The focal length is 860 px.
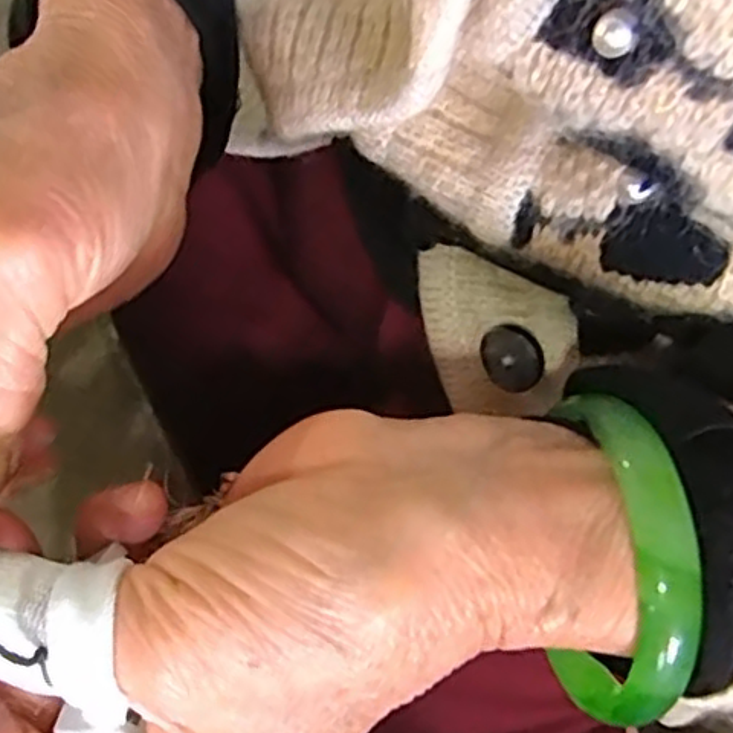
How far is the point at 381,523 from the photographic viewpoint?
0.153 meters

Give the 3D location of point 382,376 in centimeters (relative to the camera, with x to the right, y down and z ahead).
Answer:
(0.6, 0.5, 37.5)

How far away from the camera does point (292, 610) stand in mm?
146

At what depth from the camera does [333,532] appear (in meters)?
0.151

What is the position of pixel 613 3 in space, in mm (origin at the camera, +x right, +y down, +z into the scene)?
(42, -62, 160)

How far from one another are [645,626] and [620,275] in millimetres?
88

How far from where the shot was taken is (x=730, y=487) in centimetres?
17.3

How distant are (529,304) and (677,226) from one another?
0.224 ft

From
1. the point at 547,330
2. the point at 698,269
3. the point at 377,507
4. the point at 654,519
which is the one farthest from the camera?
the point at 547,330

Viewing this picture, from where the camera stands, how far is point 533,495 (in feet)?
0.559

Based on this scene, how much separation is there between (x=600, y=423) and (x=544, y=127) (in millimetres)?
73

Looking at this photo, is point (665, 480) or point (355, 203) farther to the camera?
point (355, 203)

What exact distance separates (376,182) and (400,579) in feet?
0.480

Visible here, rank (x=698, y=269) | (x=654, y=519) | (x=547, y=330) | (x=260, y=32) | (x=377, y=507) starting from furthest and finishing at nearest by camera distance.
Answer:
1. (x=547, y=330)
2. (x=260, y=32)
3. (x=698, y=269)
4. (x=654, y=519)
5. (x=377, y=507)

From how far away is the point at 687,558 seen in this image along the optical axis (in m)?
0.172

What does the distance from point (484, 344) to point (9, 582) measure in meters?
0.159

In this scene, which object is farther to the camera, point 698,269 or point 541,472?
point 698,269

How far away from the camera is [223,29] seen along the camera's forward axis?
0.246 metres

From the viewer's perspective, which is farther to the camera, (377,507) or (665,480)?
(665,480)

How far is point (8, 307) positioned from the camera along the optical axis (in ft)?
0.531

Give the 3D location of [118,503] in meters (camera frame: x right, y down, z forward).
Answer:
(-0.056, 0.031, 0.190)

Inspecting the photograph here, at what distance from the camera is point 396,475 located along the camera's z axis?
0.540 ft
